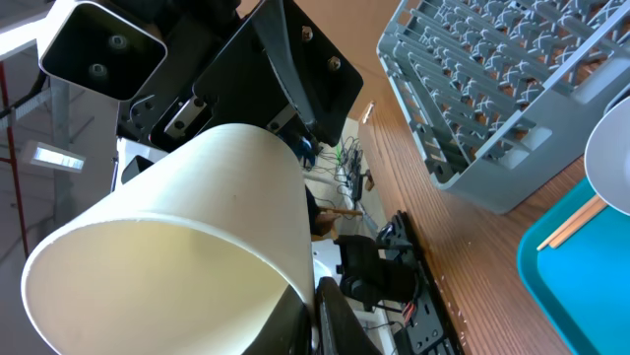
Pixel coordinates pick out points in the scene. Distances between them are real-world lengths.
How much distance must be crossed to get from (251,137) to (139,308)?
71mm

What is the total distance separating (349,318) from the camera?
0.067m

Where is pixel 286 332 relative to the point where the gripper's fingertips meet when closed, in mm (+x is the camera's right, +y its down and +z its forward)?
(-5, -5, -33)

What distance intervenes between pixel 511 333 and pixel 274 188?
40.7cm

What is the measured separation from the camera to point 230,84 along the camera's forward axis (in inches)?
6.79

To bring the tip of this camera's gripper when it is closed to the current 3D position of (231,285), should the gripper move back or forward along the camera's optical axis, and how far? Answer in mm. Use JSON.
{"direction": "forward", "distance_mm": 37}

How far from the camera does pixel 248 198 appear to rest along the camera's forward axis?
0.286ft

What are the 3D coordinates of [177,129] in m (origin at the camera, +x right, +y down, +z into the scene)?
(-0.082, -0.028, 0.195)

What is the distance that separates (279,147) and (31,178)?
4.340m

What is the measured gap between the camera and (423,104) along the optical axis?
584 millimetres

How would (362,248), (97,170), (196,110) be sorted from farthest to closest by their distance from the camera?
(97,170)
(362,248)
(196,110)

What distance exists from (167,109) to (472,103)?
508 mm

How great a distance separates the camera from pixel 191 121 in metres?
0.194

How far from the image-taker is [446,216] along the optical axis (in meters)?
0.526

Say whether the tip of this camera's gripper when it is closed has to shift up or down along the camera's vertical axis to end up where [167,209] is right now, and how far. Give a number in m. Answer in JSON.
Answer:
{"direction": "up", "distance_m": 0.027}

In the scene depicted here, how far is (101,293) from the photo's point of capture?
0.100 m

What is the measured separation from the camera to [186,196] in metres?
0.078

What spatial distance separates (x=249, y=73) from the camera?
17.2 cm

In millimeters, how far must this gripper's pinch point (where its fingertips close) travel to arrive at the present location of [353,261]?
373

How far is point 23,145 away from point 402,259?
3.956 m

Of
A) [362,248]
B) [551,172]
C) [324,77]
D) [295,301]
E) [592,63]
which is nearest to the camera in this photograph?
[295,301]

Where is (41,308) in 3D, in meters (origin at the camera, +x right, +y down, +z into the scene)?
(-0.071, 0.035, 0.083)

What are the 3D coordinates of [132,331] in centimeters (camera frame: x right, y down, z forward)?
(-5.9, 5.1, 10.4)

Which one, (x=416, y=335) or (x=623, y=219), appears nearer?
(x=623, y=219)

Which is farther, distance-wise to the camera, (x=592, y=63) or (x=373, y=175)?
(x=373, y=175)

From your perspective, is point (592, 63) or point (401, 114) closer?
point (592, 63)

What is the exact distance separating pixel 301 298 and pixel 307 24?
0.404 feet
